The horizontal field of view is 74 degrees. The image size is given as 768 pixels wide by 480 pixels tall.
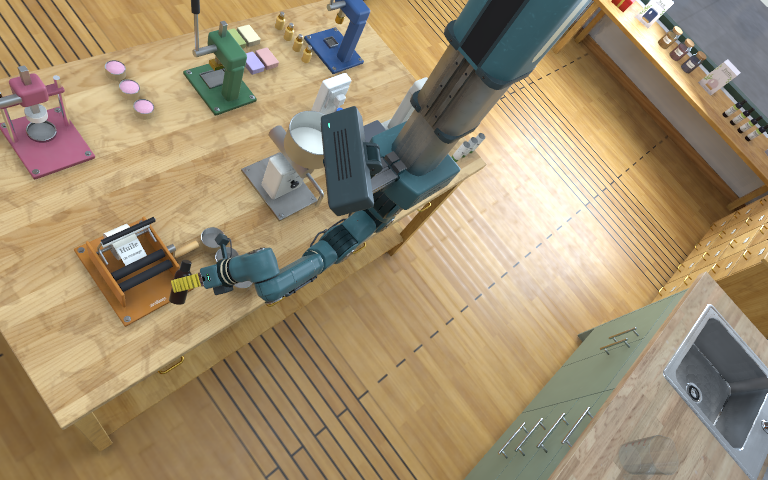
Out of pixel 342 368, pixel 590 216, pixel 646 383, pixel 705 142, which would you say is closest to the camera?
pixel 646 383

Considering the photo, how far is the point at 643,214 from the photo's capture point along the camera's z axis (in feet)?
12.697

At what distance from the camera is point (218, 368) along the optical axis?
224.8cm

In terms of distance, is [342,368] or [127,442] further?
[342,368]

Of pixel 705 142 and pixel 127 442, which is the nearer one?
pixel 127 442

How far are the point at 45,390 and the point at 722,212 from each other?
4816 millimetres

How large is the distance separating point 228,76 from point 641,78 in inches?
158.28

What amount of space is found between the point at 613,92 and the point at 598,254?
1.802 metres

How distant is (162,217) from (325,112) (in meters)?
0.704

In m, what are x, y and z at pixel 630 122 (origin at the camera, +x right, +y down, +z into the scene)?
(2.119, -1.010, 4.368)

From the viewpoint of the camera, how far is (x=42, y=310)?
1287mm

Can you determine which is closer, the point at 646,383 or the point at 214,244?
the point at 214,244

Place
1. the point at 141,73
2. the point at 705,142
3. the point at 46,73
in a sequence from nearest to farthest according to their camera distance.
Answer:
the point at 46,73 < the point at 141,73 < the point at 705,142

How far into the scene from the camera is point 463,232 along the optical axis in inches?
122.95

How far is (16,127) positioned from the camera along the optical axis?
145.0 cm

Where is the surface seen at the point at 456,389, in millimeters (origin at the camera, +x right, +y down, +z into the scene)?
(376, 775, 2635)

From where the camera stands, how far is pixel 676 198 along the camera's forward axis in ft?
13.532

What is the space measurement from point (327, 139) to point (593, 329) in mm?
2494

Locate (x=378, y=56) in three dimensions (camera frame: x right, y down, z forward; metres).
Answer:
(-0.024, -0.787, 2.178)

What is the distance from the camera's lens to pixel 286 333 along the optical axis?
2.431 metres

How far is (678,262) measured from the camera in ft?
12.376

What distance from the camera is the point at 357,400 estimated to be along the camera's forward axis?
2.416 metres

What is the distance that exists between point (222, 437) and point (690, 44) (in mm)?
4135
